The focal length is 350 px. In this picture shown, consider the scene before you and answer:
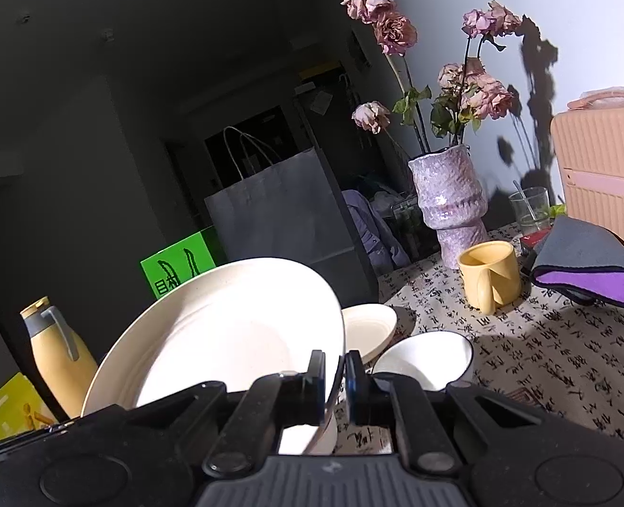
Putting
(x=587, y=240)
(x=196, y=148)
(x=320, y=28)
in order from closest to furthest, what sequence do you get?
(x=587, y=240), (x=320, y=28), (x=196, y=148)

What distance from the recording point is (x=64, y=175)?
2.704 meters

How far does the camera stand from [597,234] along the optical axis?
395 millimetres

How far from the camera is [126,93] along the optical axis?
9.335 feet

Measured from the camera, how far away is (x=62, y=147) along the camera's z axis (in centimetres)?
264.7

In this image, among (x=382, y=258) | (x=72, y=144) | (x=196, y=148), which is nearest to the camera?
(x=382, y=258)

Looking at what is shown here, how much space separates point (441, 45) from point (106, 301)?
3302 mm

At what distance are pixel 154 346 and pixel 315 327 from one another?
0.126 metres

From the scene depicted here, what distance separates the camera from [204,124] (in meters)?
4.632

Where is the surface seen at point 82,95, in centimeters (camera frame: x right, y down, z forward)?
(-215.7, -150.1, 255.4)

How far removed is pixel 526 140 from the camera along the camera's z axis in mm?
808

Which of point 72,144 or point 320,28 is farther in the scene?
point 320,28

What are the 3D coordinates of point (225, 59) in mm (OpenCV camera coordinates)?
(-1031, -2276, 3614)

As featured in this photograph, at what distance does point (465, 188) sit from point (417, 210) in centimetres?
148.5

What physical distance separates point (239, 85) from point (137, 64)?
5.442ft

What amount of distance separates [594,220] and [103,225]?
132.55 inches

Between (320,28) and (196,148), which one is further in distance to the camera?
(196,148)

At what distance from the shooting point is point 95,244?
284.5 centimetres

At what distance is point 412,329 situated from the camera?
539 millimetres

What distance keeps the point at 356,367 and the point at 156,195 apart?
3.281 meters

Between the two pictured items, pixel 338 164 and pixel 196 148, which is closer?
pixel 338 164

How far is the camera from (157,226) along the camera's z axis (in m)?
2.865

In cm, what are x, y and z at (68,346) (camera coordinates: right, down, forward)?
(-51.8, 18.5, 59.7)
